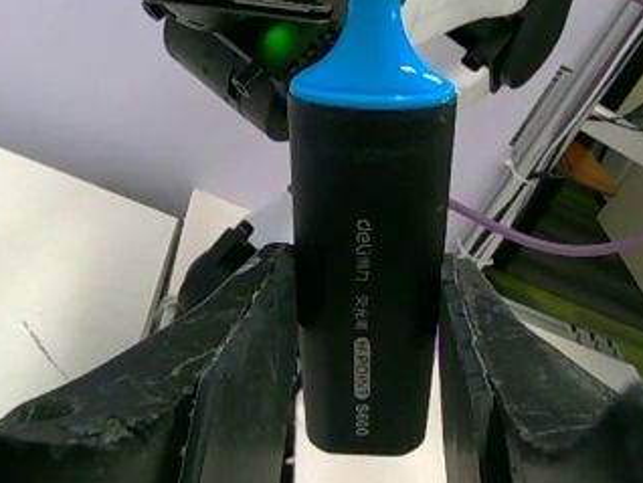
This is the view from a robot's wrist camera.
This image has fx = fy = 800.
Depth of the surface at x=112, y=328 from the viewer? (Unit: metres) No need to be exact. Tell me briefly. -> Approximately 0.65 metres.
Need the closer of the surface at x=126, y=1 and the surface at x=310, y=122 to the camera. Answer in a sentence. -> Pretty sure it's the surface at x=310, y=122.
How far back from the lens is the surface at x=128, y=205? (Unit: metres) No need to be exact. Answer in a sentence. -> The depth is 0.79 metres.
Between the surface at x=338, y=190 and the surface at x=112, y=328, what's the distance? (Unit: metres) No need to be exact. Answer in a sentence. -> It comes to 0.55 metres.
